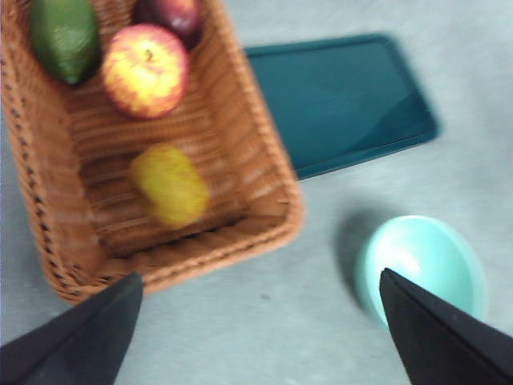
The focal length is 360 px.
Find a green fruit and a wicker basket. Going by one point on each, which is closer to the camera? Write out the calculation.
Green fruit: at (65, 36), depth ≈ 28.9 cm
Wicker basket: at (264, 188), depth ≈ 32.5 cm
Compare the depths: 28.9 < 32.5
Closer to the camera: green fruit
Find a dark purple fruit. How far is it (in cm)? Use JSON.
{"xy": [170, 13], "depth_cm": 31.3}
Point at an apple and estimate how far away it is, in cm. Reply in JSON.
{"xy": [145, 70], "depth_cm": 28.4}
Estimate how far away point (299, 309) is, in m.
0.34
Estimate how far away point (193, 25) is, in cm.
33.3
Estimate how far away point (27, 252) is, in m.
0.29
